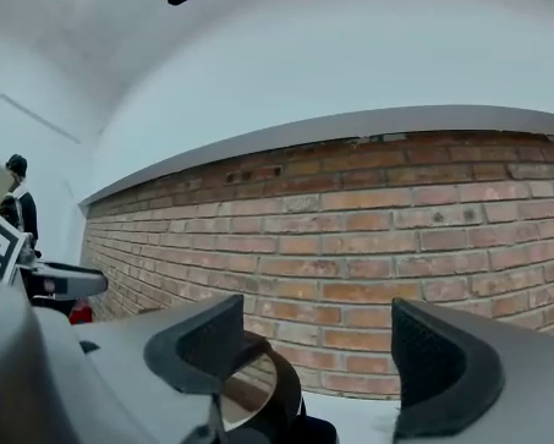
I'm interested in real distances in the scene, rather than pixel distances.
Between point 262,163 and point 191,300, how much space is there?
1.742 feet

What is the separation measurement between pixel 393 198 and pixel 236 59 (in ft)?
2.801

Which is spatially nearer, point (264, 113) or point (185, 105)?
point (264, 113)

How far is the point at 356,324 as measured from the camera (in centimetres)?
37.4

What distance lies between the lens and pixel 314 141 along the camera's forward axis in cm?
49.4

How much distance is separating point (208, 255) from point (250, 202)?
9.01 inches

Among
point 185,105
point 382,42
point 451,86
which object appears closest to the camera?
point 451,86

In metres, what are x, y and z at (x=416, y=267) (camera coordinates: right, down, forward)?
(0.310, 0.110, 0.340)

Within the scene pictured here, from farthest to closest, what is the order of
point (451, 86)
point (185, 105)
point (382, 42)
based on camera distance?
point (185, 105), point (382, 42), point (451, 86)

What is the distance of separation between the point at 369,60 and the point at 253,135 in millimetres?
393

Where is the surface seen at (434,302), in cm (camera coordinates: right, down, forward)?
(34.1, 19.1, 30.4)

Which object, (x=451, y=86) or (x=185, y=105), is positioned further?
(x=185, y=105)

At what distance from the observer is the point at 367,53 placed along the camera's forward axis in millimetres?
370

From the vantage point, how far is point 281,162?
574mm

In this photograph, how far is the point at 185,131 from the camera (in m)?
0.642

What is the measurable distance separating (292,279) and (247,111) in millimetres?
491

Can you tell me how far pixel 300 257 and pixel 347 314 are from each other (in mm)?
184

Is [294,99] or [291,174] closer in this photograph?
[294,99]

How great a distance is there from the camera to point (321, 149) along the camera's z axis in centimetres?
51.9

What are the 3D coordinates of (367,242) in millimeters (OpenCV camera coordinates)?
(213, 52, 405)

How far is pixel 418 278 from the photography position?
1.092 feet

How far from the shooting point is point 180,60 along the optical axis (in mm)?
1070

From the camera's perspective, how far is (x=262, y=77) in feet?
1.721
